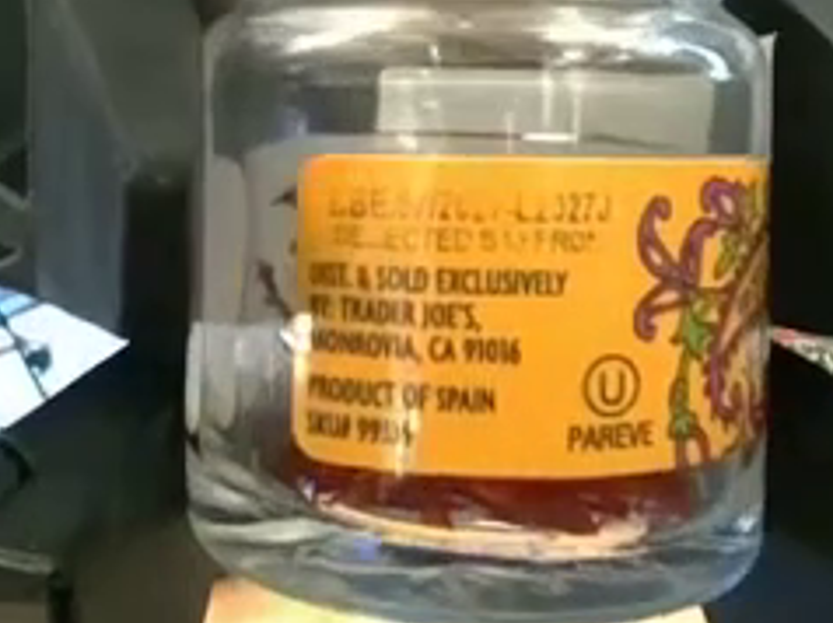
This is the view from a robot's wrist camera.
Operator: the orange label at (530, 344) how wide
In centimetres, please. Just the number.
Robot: 2
